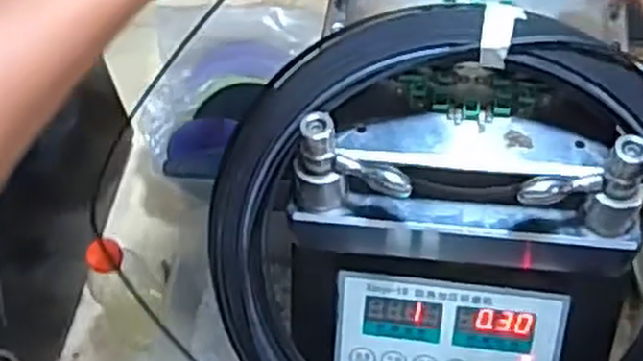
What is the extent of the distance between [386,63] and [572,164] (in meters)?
0.13

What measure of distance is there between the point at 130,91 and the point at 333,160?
0.45 meters

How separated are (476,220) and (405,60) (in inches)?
4.34

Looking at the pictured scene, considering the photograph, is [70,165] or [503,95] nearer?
[503,95]

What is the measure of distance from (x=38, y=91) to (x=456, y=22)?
240mm

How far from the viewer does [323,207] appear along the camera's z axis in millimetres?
488

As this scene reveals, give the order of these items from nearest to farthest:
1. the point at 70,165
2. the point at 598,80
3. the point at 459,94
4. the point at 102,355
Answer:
the point at 598,80 → the point at 459,94 → the point at 102,355 → the point at 70,165

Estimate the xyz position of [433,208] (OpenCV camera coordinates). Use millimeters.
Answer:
(69, 18, 477)

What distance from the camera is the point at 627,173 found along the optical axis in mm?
428

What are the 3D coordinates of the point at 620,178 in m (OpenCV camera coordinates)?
(0.168, -0.001, 0.433)

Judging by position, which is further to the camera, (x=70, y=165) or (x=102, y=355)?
(x=70, y=165)

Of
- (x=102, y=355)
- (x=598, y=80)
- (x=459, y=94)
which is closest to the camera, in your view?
(x=598, y=80)

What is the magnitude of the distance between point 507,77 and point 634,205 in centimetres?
10.9

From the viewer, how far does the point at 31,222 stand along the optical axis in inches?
27.60

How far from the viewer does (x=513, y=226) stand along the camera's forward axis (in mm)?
473

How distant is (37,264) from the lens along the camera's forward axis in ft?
2.38

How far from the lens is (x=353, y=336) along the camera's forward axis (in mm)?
536

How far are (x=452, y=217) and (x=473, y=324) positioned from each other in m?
0.09

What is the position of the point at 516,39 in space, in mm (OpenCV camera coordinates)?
(109, -78, 432)

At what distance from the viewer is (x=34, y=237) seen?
2.341 feet

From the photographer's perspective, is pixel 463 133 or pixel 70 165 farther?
pixel 70 165

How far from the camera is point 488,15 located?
1.443ft

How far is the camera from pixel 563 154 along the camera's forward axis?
458 mm
